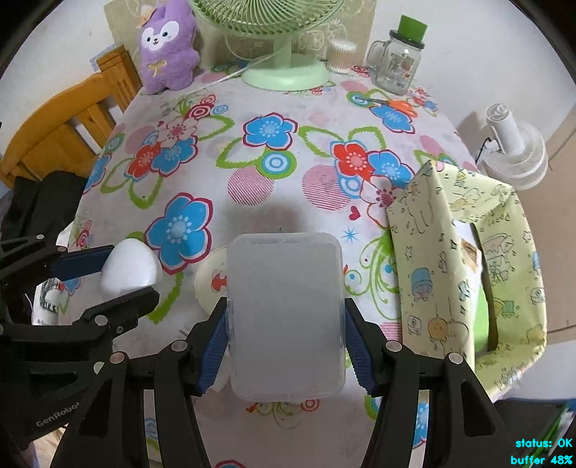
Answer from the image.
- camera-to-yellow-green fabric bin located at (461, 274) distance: 11.3 cm
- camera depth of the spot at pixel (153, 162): 26.0 cm
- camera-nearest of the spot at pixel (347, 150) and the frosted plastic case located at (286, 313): the frosted plastic case located at (286, 313)
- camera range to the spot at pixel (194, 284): 20.3 cm
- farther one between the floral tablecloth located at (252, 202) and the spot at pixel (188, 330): the floral tablecloth located at (252, 202)
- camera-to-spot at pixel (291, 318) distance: 10.0 cm
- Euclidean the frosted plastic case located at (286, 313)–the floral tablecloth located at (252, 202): 16.2 cm
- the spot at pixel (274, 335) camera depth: 9.7 cm
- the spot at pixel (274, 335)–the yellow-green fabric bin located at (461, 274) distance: 12.5 cm
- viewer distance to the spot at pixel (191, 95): 32.1 cm
